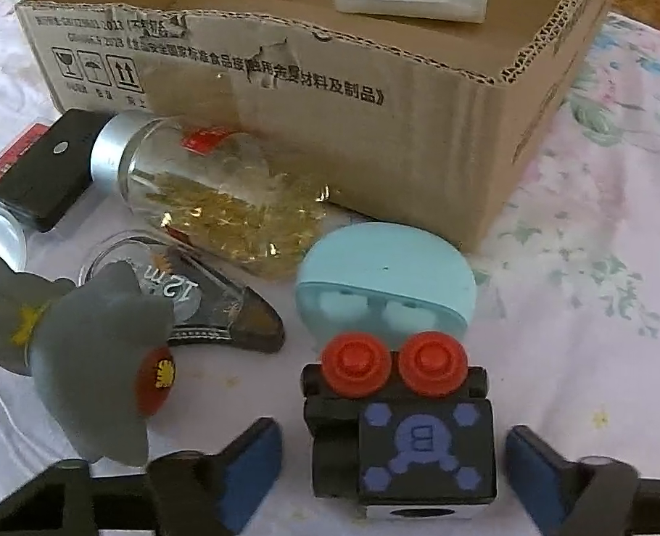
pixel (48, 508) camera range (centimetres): 7.6
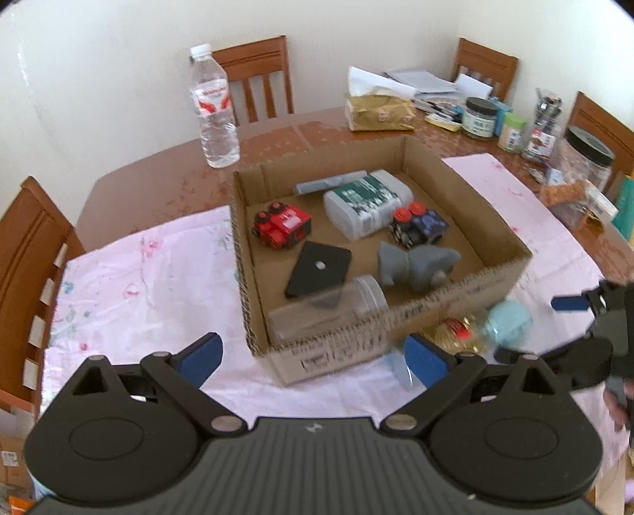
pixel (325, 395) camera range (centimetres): 23.1
